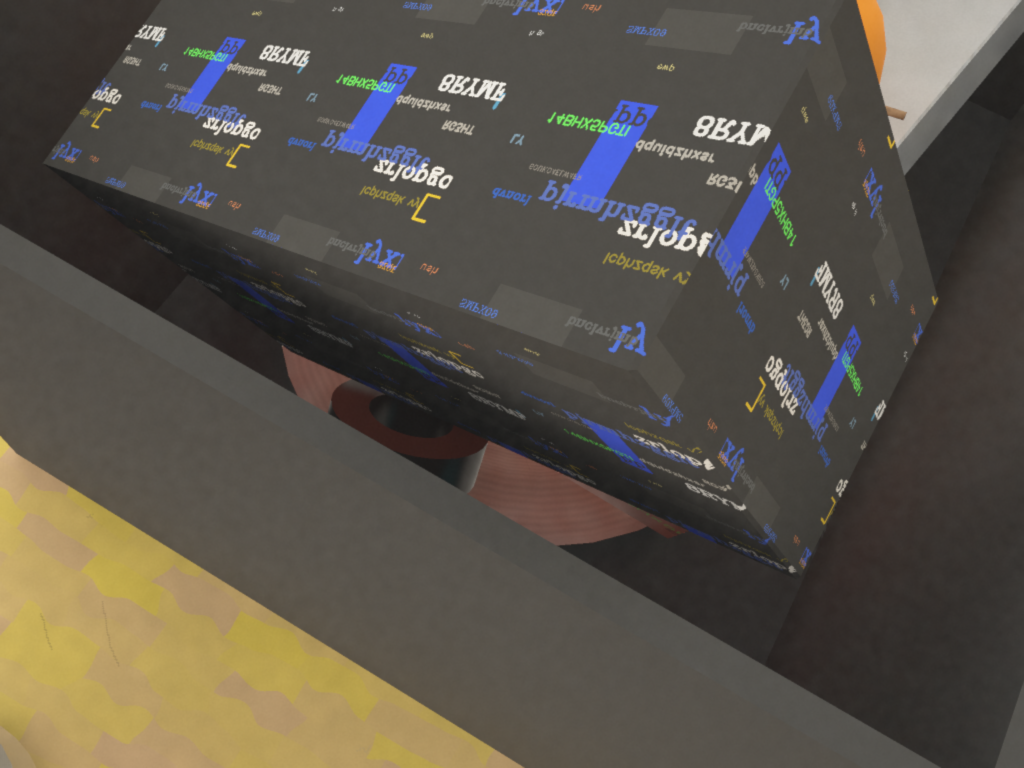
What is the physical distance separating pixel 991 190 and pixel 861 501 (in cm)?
18.1

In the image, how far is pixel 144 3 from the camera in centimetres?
33.5

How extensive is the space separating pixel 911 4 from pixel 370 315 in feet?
0.884

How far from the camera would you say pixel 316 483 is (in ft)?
0.687

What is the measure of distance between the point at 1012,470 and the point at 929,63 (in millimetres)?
173

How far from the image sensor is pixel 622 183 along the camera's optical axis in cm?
15.9

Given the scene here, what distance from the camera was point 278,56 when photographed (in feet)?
0.725

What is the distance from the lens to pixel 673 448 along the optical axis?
17.0 cm

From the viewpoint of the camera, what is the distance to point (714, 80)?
160 millimetres

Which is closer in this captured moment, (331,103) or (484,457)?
(331,103)

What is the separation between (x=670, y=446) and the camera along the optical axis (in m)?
0.170

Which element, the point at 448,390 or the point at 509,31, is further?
the point at 448,390

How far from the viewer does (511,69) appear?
18.4cm

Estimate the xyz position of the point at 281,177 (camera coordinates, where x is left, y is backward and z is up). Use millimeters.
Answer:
(44, -201, 40)

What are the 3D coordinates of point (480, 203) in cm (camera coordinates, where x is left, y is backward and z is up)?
(0.5, -17.2, 3.0)

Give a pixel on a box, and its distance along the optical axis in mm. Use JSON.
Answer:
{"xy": [548, 226], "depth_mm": 162}

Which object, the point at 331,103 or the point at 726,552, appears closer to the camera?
the point at 331,103

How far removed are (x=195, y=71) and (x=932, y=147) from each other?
39.9 centimetres
